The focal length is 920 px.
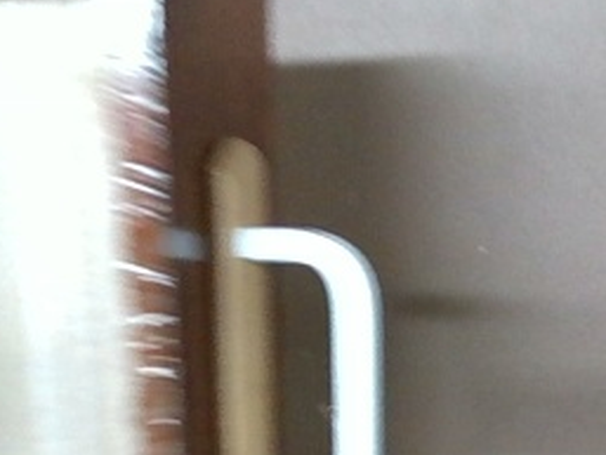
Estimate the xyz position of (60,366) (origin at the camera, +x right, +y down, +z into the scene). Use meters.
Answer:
(-0.073, 0.043, 0.284)

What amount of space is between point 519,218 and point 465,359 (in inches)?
2.37

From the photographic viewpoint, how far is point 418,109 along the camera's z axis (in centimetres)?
36.2

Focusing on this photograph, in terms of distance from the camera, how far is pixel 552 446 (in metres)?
0.351

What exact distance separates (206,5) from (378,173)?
0.166 metres

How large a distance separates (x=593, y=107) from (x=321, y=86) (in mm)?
106

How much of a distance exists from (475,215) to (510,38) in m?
0.067

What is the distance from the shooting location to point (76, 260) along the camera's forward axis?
0.280 m

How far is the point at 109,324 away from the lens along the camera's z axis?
27.8 centimetres

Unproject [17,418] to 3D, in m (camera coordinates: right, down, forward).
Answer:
(-0.087, 0.059, 0.287)

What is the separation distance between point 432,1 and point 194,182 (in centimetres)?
18.7

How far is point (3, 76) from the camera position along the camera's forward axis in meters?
0.271

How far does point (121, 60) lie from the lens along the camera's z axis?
0.195m

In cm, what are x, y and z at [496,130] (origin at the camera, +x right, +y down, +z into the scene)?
(7.4, -3.7, 35.2)

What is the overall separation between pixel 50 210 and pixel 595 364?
0.676 ft

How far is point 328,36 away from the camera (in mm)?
371

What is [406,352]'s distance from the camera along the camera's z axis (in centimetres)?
36.8

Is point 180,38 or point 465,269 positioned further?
point 465,269

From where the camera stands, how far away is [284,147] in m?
0.379
